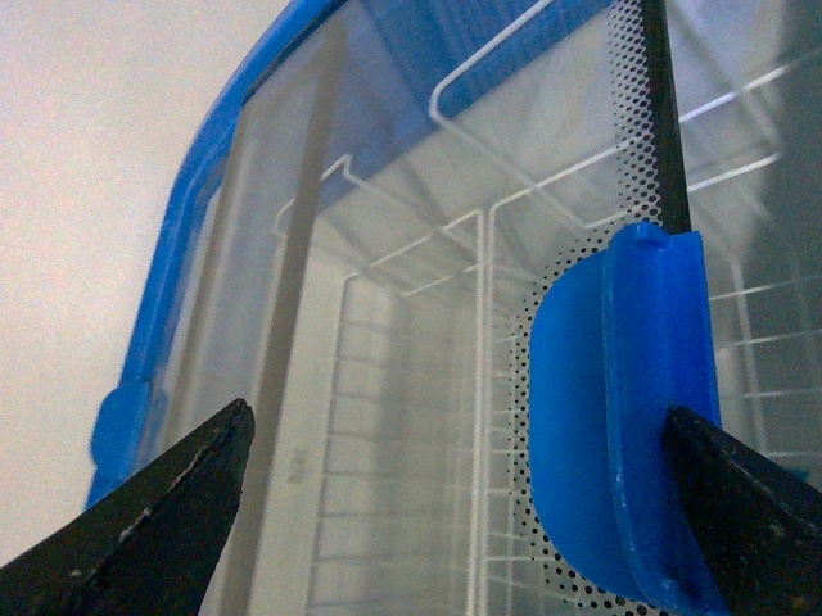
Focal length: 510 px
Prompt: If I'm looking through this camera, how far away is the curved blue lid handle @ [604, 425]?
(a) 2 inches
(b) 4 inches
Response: b

